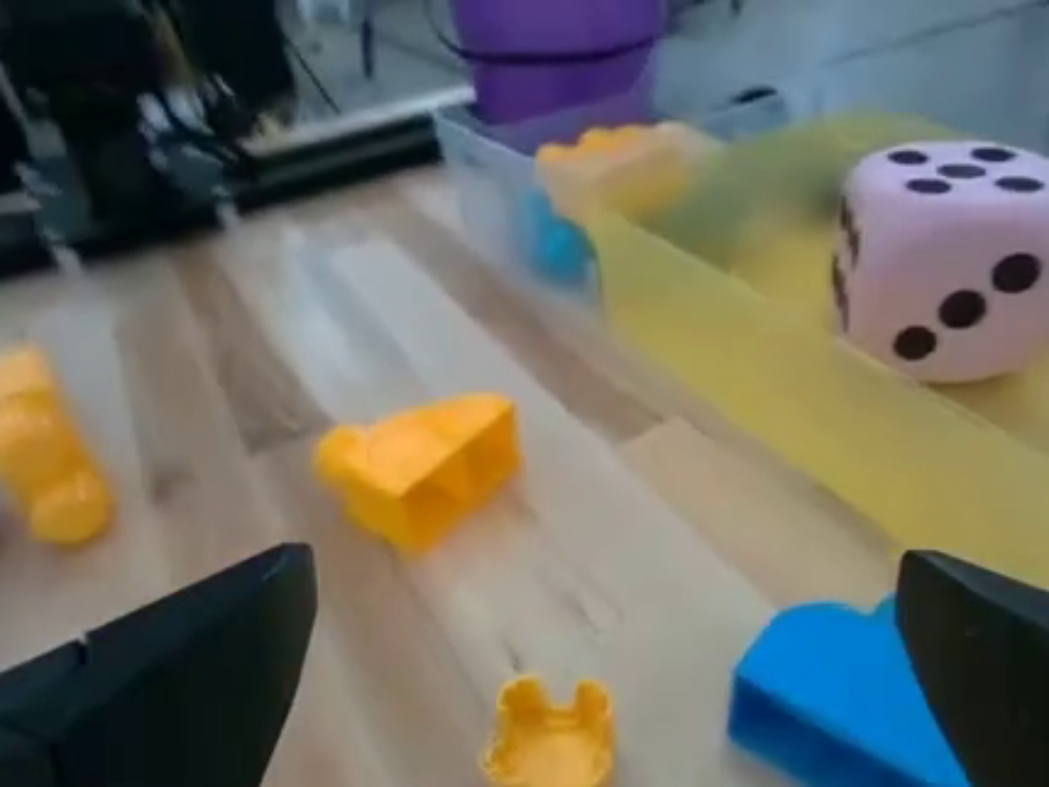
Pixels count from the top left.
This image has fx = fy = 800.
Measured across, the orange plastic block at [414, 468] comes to 4.9 cm.
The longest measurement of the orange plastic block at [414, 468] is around 6.8 cm.
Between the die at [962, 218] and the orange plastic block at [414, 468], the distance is 22.2 cm.
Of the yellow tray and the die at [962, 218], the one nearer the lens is the yellow tray.
